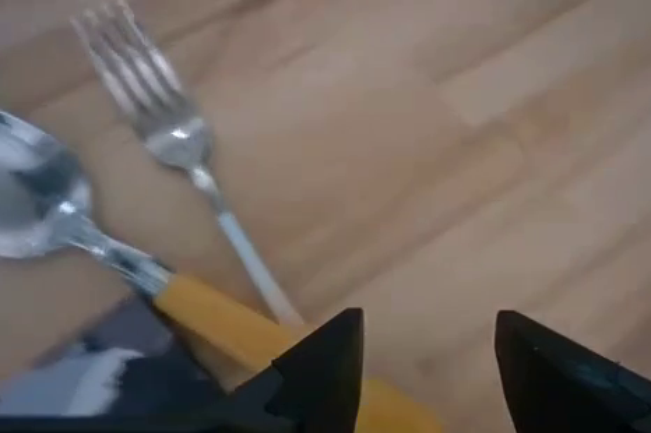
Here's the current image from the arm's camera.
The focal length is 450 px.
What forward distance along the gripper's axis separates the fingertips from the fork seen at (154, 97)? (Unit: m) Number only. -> 0.071
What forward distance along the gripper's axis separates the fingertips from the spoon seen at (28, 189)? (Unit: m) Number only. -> 0.041
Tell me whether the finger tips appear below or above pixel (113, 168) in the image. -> below
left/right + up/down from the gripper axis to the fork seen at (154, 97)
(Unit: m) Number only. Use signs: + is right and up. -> -0.095, +0.054
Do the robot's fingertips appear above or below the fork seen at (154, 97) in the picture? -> below
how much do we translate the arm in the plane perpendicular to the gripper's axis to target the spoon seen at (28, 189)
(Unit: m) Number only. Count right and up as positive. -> -0.124, +0.028
